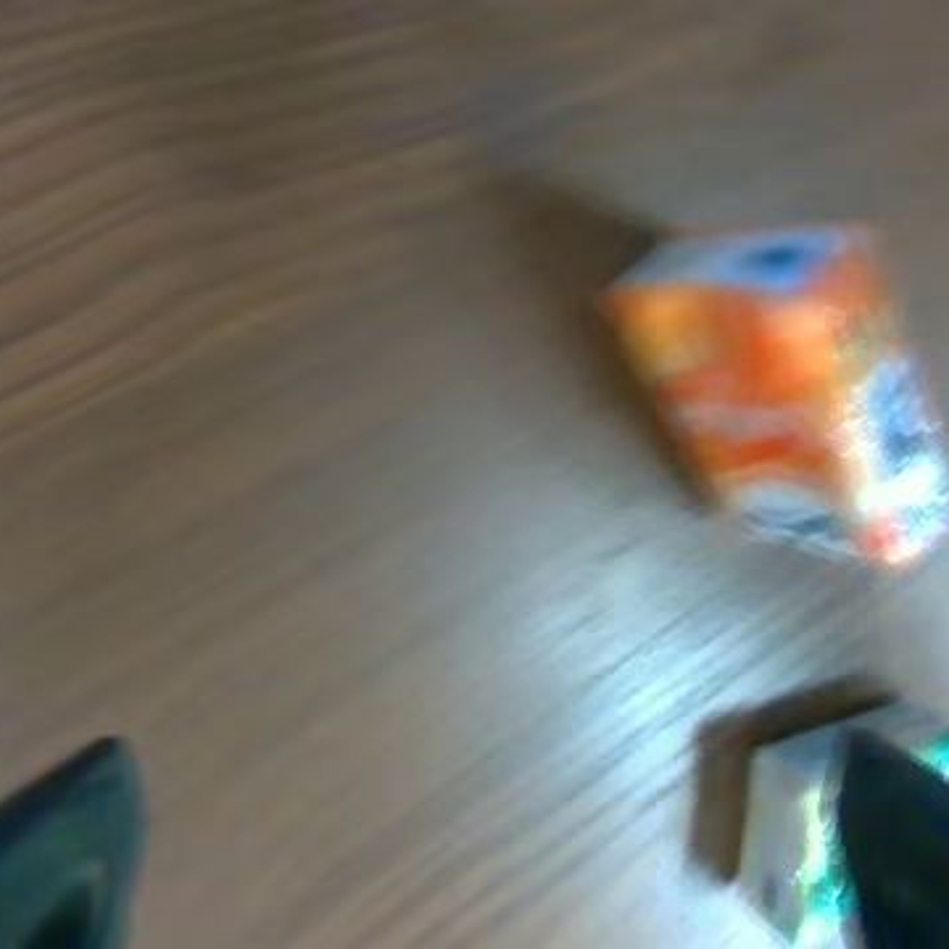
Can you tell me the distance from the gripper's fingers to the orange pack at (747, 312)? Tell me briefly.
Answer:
Close to 10.9 cm.
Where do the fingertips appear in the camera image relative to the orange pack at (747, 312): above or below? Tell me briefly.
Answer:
The fingertips appear below the orange pack at (747, 312) in the camera image.
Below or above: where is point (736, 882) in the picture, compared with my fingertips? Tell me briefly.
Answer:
In the picture, point (736, 882) is below the fingertips.
